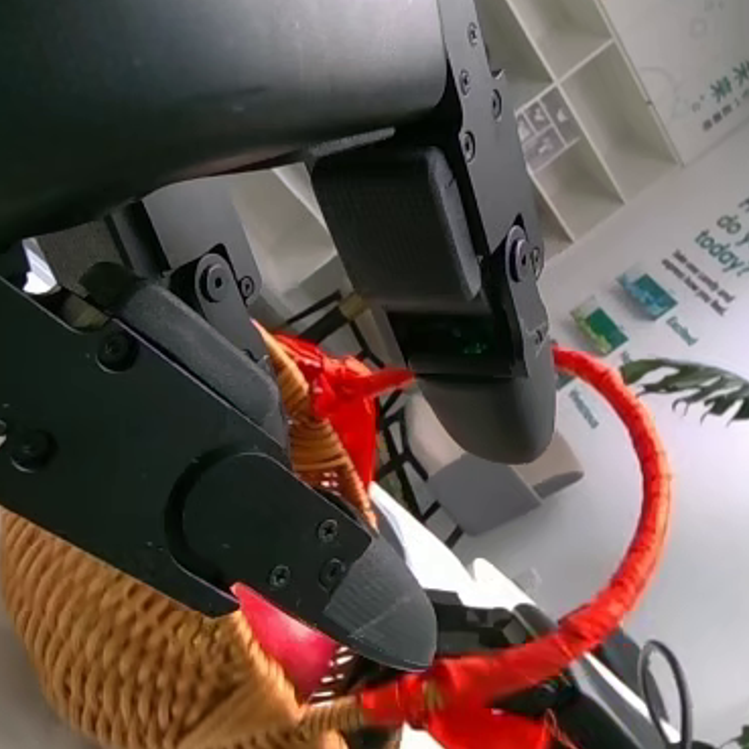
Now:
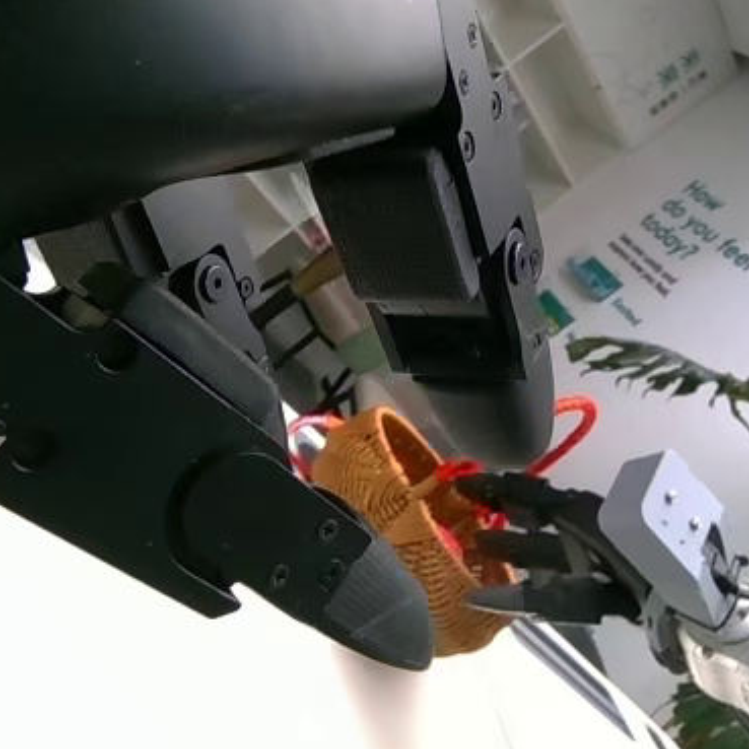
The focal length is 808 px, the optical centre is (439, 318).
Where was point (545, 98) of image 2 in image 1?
[595, 114]
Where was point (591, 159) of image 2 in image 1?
[643, 175]
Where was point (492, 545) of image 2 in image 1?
hidden
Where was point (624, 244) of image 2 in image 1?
[678, 261]
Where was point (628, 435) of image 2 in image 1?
[684, 458]
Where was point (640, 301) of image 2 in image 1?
[696, 320]
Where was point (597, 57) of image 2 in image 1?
[648, 72]
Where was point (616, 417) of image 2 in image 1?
[671, 439]
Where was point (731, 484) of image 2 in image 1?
out of view
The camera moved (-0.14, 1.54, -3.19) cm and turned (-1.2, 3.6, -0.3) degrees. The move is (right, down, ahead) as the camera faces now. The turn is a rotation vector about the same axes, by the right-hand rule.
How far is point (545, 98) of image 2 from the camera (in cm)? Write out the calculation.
Same point in image 1: (595, 114)
Lens distortion: small
With the camera's turn undone = (595, 114) rotated by (1.2, -3.6, 0.3) degrees = (545, 99)
Shift in y = 99 − 98 = 1 px, too small to triangulate
Depth by eye ≈ 439.1 cm
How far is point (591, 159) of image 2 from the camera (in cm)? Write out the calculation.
Same point in image 1: (643, 175)
Lens distortion: small
With the camera's turn undone = (643, 175) rotated by (1.2, -3.6, 0.3) degrees = (591, 160)
Shift in y = 160 − 159 = 1 px, too small to triangulate
Depth by eye ≈ 455.6 cm
